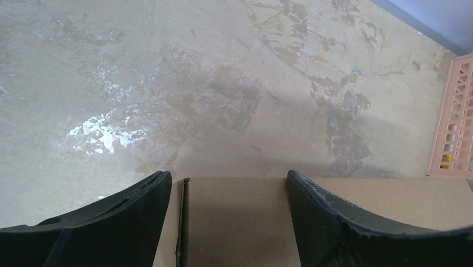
The cardboard near <237, 233> sideways from the fingers: how far in mm? Format: JSON Count left as positive.
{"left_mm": -6}
So how far away from us is the cardboard near <237, 233> in this picture in mm? Format: JSON
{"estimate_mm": 136}
